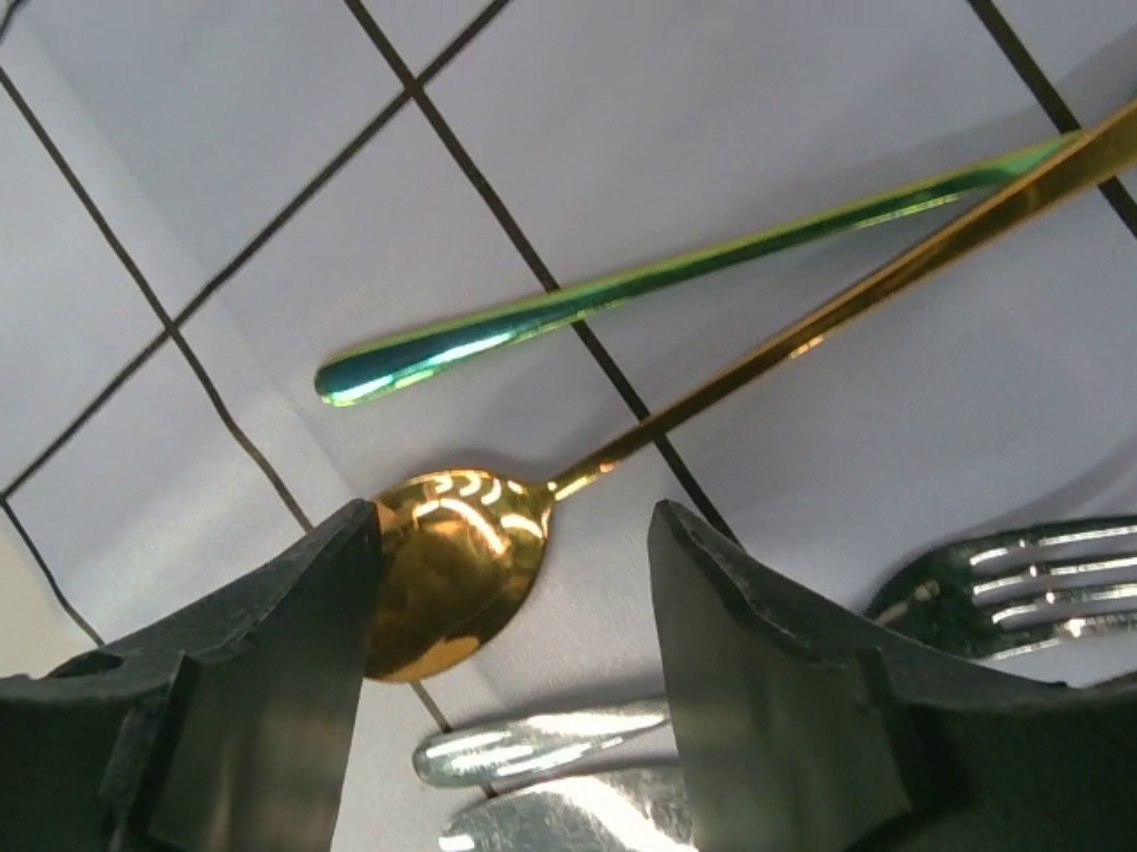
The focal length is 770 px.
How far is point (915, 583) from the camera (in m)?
0.139
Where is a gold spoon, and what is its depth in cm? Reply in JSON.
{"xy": [462, 515], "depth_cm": 16.0}
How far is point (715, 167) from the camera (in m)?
0.136
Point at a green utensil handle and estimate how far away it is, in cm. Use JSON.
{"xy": [409, 355], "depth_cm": 16.1}
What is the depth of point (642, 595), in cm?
15.8
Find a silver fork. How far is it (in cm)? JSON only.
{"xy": [985, 613], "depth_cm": 13.6}
